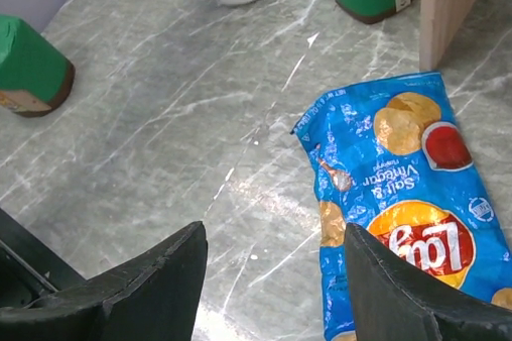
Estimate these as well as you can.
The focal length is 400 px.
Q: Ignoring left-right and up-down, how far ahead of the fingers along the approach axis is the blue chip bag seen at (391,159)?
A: 19.2 centimetres
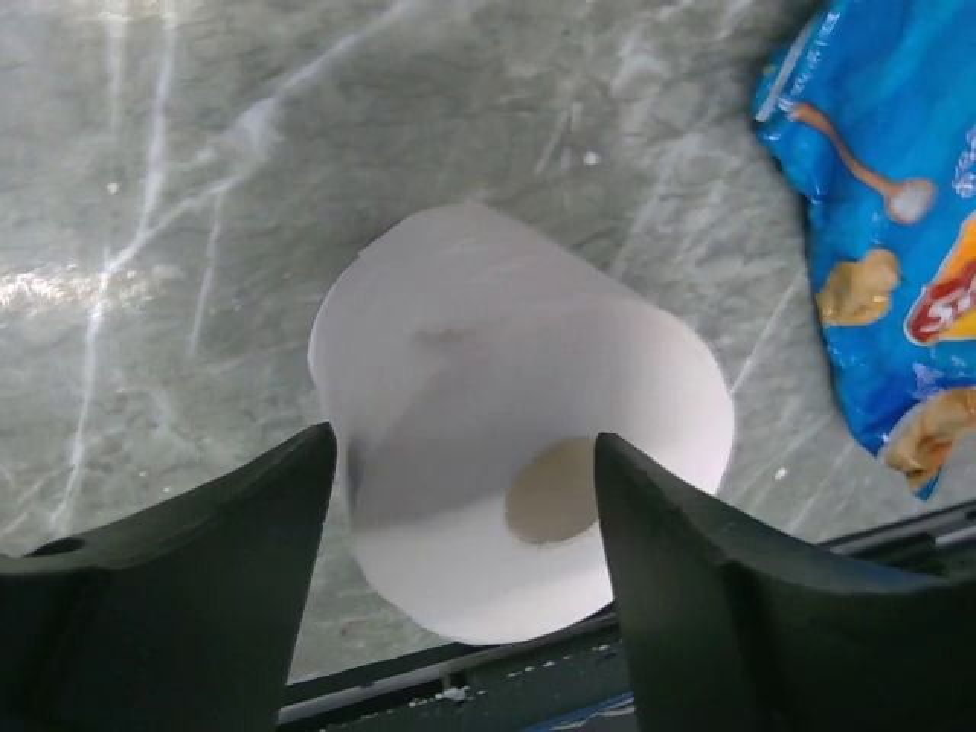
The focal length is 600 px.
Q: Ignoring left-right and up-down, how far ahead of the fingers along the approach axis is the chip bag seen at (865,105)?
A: 13.7 centimetres
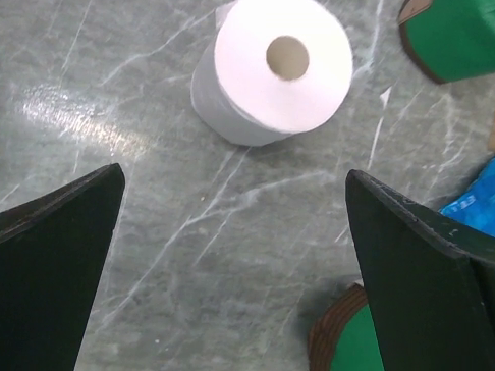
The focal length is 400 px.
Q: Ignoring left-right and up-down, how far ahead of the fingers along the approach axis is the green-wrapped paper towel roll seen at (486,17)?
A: 22.5 centimetres
